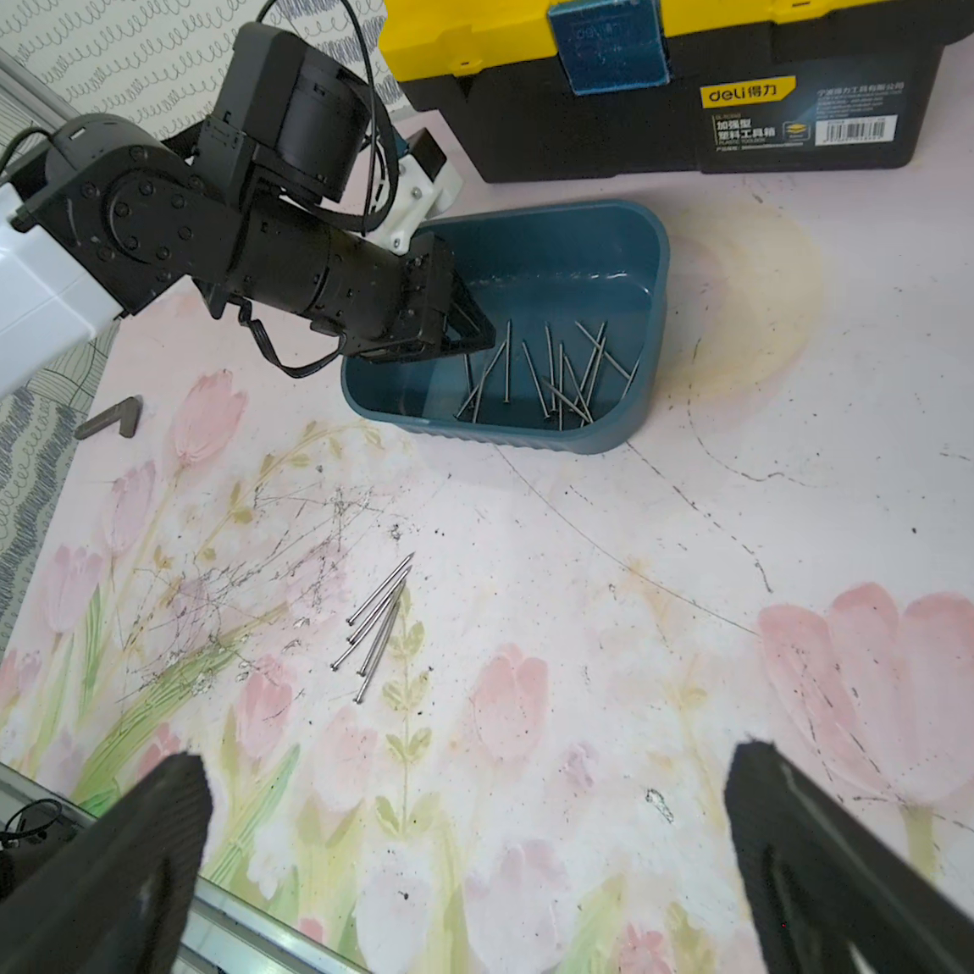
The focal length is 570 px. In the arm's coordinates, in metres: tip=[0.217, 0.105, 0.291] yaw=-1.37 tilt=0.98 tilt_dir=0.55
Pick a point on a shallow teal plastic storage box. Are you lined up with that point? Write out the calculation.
Shallow teal plastic storage box: pixel (556, 266)
Spot straight below the gripper: (684, 750)
Offset right in the picture ≈ -0.046 m
Offset up in the picture ≈ 0.324 m
Picture right, in the arm's axes = (cos(yaw), sin(yaw)) = (cos(-1.37), sin(-1.37)) = (0.199, -0.980)
Picture up, in the arm's axes = (-sin(yaw), cos(yaw)) = (0.980, 0.199)
Move = offset right * picture right + offset up * picture up = -0.046 * (0.199, -0.980) + 0.324 * (0.980, 0.199) = (0.308, 0.110) m
Target = tip + move = (0.217, 0.105) + (0.308, 0.110) = (0.525, 0.215) m
Length of the move = sqrt(0.308^2 + 0.110^2) = 0.327 m
Lined up (within 0.02 m)? 0.327 >= 0.02, so no
